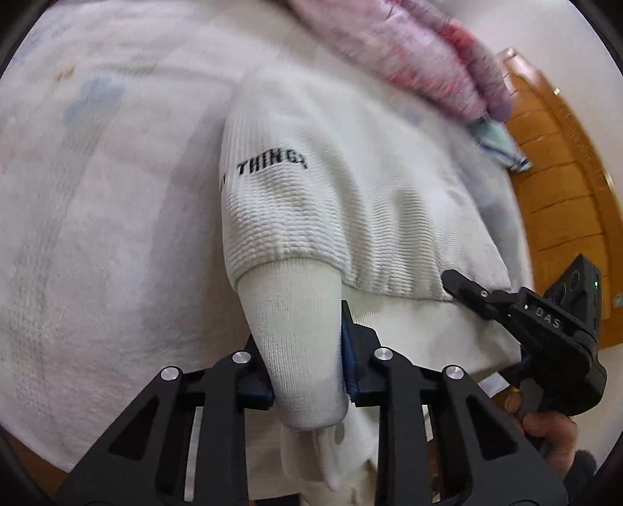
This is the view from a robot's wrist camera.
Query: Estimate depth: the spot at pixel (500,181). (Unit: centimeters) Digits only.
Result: 72.6
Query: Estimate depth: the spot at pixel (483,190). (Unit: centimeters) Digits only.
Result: 57.5
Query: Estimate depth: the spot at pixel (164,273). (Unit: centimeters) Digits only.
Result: 16.7
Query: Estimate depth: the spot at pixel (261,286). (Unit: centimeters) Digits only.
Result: 9.4
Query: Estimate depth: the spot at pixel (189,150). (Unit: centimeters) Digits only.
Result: 20.0
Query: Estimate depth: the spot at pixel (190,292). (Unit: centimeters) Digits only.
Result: 17.4
